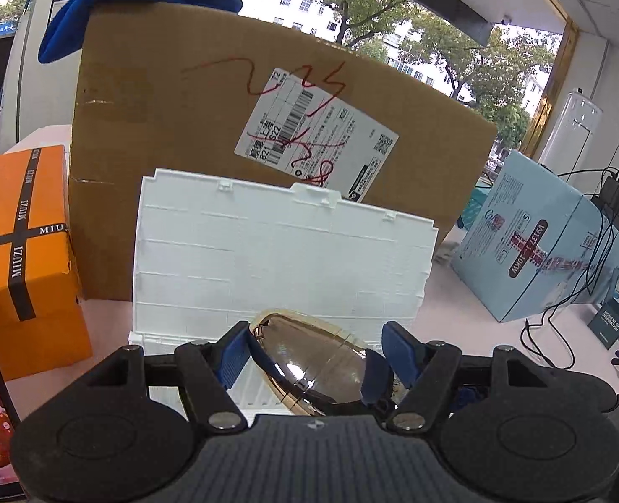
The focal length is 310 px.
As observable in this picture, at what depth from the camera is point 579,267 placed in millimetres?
551

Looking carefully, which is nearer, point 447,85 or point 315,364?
point 315,364

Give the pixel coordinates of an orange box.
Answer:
(25, 253)

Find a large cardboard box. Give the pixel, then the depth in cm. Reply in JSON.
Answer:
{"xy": [189, 127], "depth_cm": 21.4}

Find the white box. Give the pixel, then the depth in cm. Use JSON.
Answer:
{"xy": [282, 253], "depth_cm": 19.6}

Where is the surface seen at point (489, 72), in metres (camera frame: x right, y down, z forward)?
(2.354, -2.364, 3.151)

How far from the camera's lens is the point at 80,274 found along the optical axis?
0.843ft

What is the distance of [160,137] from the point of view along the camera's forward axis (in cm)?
21.1

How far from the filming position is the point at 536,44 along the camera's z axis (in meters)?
2.423

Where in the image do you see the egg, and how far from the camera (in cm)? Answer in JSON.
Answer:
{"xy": [310, 358], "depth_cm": 13.1}

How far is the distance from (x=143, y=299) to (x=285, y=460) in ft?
0.510

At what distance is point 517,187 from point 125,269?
60.9 cm

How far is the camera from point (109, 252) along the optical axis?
25.3 centimetres

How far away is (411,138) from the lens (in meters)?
0.277

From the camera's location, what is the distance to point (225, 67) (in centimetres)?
19.7

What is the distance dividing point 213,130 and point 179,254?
106 mm

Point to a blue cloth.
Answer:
(74, 26)

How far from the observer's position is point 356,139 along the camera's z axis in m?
0.262

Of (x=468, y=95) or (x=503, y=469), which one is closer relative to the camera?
(x=503, y=469)

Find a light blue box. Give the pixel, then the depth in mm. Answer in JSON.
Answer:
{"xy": [537, 241], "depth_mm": 437}

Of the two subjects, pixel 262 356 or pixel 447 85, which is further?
pixel 447 85

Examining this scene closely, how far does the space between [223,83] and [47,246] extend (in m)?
0.186

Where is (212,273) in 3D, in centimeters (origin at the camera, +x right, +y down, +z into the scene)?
(-5.9, 1.3, 18.3)
